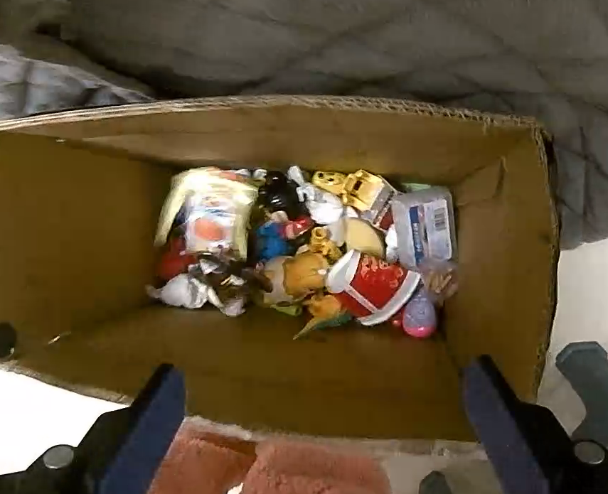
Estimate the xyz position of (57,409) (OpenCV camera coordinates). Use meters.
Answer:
(-0.502, 0.324, 0.743)

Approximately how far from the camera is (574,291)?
1.852 ft

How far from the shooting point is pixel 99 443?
0.08 metres

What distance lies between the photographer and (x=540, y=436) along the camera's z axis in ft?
0.25

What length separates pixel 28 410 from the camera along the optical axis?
0.76 m

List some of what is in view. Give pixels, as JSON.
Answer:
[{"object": "red cup", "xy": [375, 288]}, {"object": "blue-white packet", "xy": [424, 225]}, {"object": "grey-blue stool", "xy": [605, 423]}]

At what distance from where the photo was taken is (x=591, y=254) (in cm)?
55.9

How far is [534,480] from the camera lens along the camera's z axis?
6.7 cm

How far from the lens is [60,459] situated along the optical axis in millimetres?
69

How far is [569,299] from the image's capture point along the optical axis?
22.30 inches
